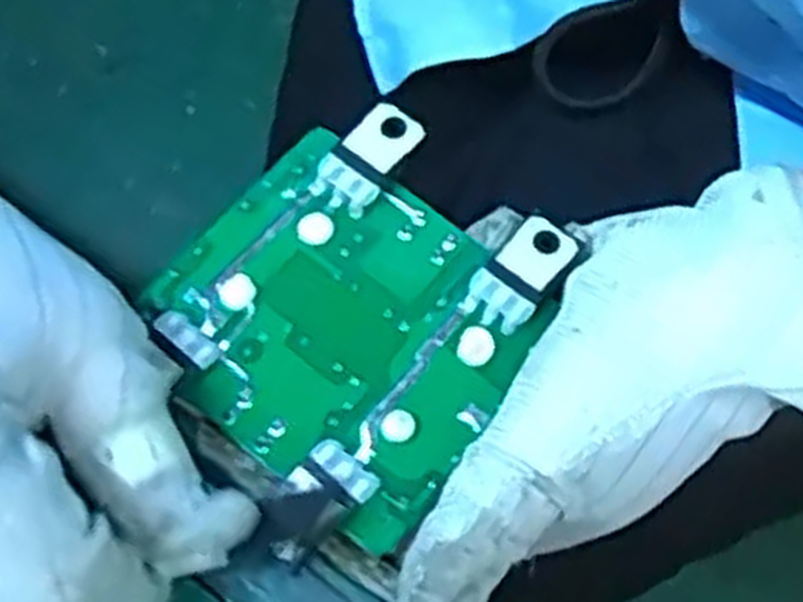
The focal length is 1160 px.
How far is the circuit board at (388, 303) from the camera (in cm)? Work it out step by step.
Opposite edges: (511, 209), (275, 541)
Physical size ≈ 9.4 cm
Size in pixels = √((511 − 275)² + (541 − 209)²) = 407 px
Distance from the camera = focal length × physical size ÷ size in pixels = 1160 × 9.4 ÷ 407 = 26.8 cm
